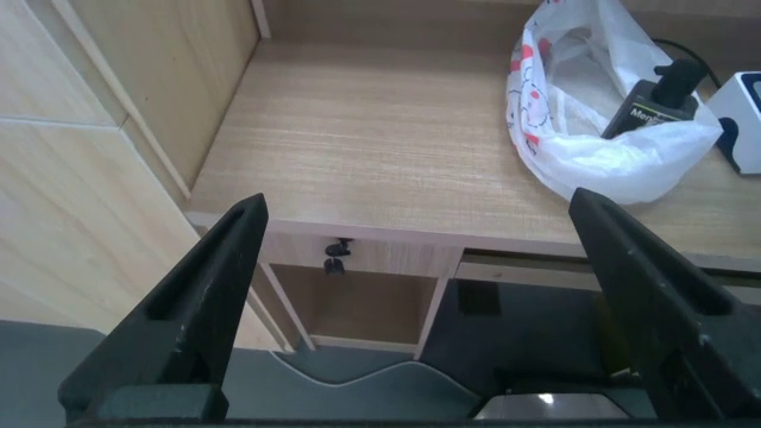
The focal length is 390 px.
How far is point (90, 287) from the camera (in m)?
0.695
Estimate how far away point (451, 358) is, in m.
1.017
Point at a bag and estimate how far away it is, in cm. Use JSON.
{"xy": [595, 155], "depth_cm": 39.2}
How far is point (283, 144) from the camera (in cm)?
47.3
